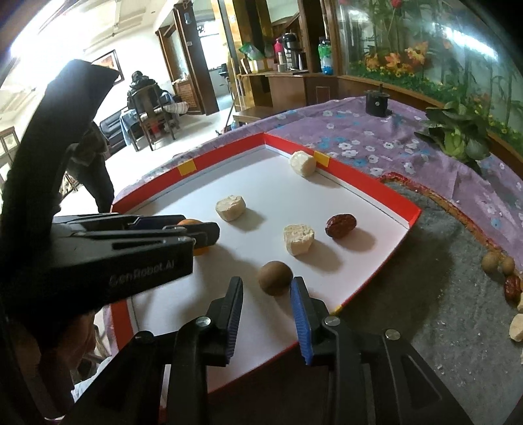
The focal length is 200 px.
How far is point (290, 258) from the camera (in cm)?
16.2
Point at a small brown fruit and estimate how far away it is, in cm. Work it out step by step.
Location: (275, 278)
Edge pixels: (265, 293), (283, 263)
Apparent size = √((283 - 265)² + (293 - 263)²) = 35 px
True size ≈ 2.4 cm
Distance from the camera = focal length · true size / apparent size = 200 · 2.4 / 35 = 13.7 cm
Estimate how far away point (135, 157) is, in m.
2.57
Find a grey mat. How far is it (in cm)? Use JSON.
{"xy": [435, 262], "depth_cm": 13.8}
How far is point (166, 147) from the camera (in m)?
2.46
